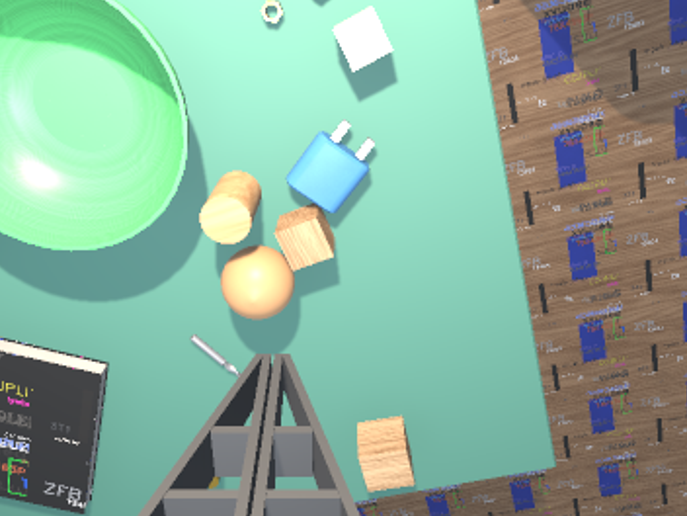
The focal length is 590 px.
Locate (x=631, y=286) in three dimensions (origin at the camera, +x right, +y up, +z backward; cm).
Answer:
(67.5, -6.4, -140.4)

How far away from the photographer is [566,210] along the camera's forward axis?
1.32 m

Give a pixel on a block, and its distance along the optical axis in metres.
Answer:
(305, 237), 0.427 metres

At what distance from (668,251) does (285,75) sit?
1.24 meters

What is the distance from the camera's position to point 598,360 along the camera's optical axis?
4.926 ft

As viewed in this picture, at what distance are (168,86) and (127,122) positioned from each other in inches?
2.10

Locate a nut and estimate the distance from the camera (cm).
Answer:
[264,10], 38.1 cm

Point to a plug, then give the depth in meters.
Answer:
(330, 169), 0.417 meters

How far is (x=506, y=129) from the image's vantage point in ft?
4.06

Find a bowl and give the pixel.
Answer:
(45, 106)

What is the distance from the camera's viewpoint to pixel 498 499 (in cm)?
172.7

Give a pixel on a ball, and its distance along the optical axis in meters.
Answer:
(258, 282), 0.422 meters

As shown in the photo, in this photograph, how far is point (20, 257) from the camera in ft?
1.56

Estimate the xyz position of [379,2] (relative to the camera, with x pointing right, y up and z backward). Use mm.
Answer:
(24, 170, -385)

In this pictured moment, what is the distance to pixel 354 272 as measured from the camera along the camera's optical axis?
478 mm

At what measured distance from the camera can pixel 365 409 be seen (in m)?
0.54

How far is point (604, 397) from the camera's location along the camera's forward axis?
1555mm

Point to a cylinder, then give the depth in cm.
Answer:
[231,208], 39.5 cm
